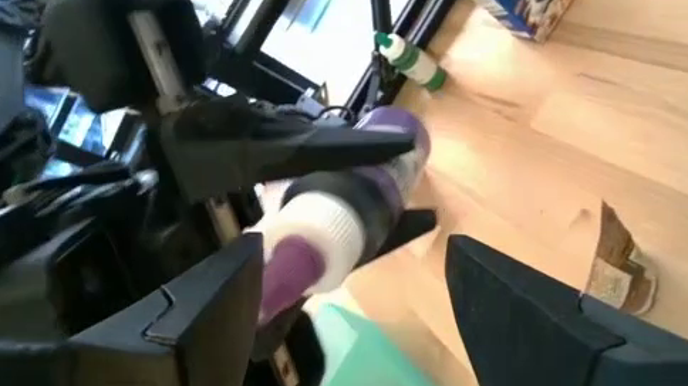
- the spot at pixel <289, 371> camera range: 20.0 cm.
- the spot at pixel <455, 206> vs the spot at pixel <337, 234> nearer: The spot at pixel <337, 234>.
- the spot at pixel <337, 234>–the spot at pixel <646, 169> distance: 38.1 cm.
